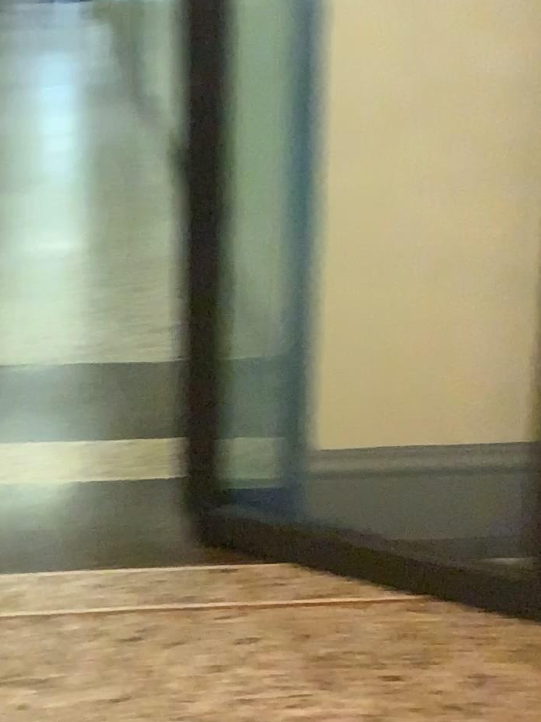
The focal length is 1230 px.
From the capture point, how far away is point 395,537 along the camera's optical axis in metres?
3.22

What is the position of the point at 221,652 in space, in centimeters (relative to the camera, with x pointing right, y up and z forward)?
(-11, -62, 267)

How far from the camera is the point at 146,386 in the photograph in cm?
415

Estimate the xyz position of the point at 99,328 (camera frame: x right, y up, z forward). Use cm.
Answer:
(-65, 12, 469)

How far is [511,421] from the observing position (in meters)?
3.21

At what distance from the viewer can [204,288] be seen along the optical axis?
115 inches

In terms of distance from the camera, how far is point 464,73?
2940mm

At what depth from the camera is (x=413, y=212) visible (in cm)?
303

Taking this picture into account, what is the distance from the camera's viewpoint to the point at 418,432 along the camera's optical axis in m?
3.22

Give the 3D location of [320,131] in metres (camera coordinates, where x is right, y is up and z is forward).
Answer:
(0.12, 0.55, 2.92)

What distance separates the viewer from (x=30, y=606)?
2.82 m

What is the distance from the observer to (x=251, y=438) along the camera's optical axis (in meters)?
3.14

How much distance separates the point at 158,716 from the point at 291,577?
0.64 metres
